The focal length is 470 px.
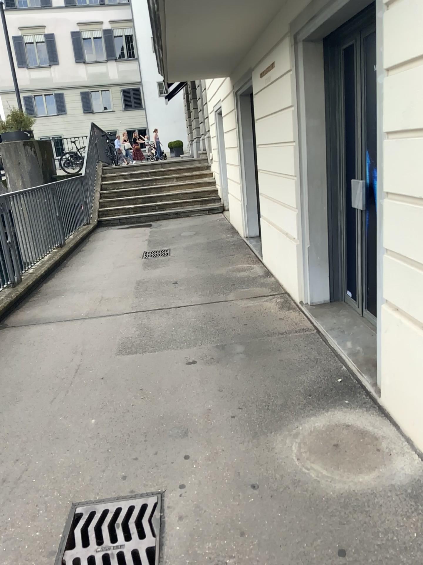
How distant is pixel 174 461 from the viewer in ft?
7.45

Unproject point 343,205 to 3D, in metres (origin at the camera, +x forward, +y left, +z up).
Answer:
(3.74, -1.06, 0.57)

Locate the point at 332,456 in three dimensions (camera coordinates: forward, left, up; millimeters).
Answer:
(2158, -564, -832)

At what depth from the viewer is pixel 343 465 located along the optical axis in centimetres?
209

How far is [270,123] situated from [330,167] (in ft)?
3.30

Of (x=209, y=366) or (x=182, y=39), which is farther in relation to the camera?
(x=182, y=39)

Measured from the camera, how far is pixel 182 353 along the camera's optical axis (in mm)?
3455

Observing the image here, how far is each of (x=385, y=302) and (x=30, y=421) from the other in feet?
6.86

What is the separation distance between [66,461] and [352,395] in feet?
5.17

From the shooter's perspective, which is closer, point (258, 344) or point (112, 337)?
point (258, 344)

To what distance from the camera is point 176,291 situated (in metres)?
4.91

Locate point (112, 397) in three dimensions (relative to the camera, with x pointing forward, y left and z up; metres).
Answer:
(2.91, 0.61, -0.75)

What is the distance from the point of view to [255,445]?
2.32 meters

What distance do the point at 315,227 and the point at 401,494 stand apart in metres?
2.35

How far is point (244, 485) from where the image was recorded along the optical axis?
2053mm

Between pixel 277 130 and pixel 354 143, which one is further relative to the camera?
pixel 277 130

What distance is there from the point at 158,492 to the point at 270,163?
341 cm

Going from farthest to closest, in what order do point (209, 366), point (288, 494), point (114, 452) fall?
point (209, 366)
point (114, 452)
point (288, 494)

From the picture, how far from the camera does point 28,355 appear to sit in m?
3.65

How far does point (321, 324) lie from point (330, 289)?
0.49m

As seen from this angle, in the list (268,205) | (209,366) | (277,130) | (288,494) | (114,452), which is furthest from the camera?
(268,205)

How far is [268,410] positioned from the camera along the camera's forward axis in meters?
2.60

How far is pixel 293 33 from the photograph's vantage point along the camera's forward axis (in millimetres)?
3506
